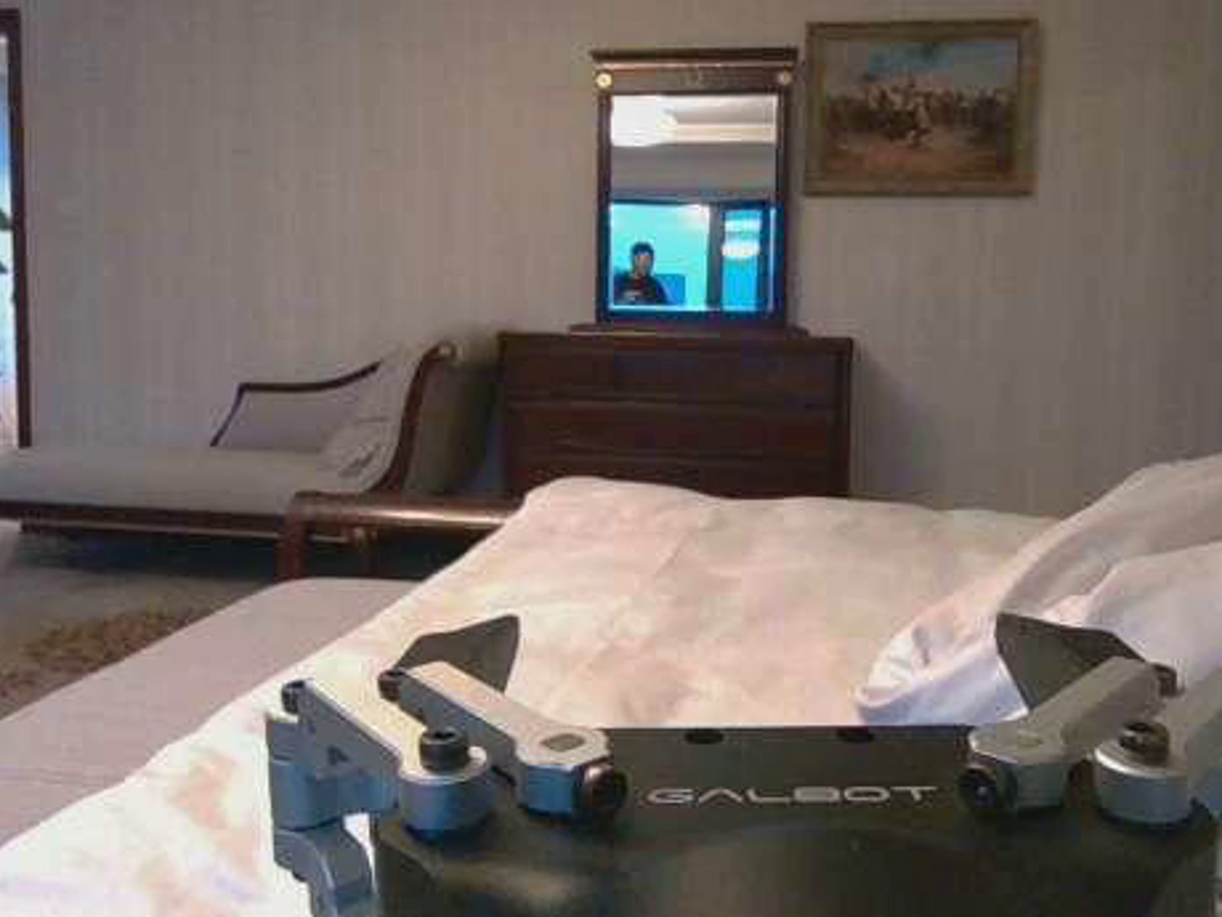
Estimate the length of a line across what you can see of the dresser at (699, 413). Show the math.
Real size ≈ 108.5 cm
Edges: (505, 411), (847, 415)
Size in the image = sqrt((847 - 505)^2 + (415 - 411)^2) = 342 px
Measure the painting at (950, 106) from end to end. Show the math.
Real size ≈ 76.4 cm
Edges: (808, 106), (1034, 106)
Size in the image = 1034 - 808 = 226 px
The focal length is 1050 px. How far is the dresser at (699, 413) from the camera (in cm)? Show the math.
Distance from the camera = focal length * real size / size in the image = 1050 * 108.5 / 342 = 333.1 cm
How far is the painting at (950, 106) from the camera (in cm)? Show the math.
Distance from the camera = focal length * real size / size in the image = 1050 * 76.4 / 226 = 355.0 cm
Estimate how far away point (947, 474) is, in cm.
366.6
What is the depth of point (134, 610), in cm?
308.2
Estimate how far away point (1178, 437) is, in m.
3.564
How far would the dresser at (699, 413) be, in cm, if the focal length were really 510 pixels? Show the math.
Distance from the camera = focal length * real size / size in the image = 510 * 108.5 / 342 = 161.8 cm
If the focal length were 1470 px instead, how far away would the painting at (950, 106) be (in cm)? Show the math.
Distance from the camera = focal length * real size / size in the image = 1470 * 76.4 / 226 = 496.9 cm
